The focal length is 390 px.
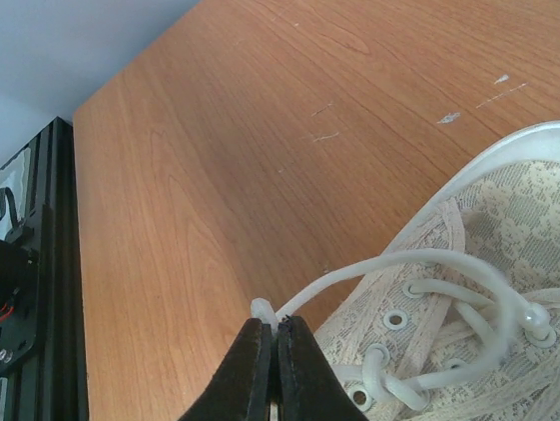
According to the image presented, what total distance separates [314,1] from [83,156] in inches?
13.21

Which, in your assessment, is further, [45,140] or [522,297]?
[45,140]

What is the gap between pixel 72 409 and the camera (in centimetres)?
30.0

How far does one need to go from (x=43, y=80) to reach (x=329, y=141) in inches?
19.95

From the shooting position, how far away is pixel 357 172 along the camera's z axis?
0.863 ft

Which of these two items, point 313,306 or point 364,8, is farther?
point 364,8

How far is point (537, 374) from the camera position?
131 millimetres

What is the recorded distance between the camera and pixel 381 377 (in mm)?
131

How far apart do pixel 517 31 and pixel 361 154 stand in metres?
0.126

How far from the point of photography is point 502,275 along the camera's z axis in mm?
160

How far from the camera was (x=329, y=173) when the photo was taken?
275 millimetres

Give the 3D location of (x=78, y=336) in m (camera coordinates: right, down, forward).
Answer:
(-0.177, 0.110, 0.339)

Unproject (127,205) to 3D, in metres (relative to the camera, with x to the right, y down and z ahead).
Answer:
(-0.151, -0.005, 0.383)

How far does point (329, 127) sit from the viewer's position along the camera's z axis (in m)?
0.296

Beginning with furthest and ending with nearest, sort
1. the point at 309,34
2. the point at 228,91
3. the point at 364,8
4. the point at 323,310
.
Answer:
the point at 228,91
the point at 309,34
the point at 364,8
the point at 323,310

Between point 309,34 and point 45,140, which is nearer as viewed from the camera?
point 309,34

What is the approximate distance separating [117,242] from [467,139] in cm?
30.2

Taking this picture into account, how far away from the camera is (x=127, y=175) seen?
410 millimetres

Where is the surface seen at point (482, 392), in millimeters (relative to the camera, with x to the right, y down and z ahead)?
(68, 61, 133)

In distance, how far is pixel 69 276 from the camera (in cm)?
39.0

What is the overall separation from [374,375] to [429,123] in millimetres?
177

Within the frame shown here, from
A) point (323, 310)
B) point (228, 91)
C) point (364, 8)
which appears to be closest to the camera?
point (323, 310)

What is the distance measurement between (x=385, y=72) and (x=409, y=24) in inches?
1.94
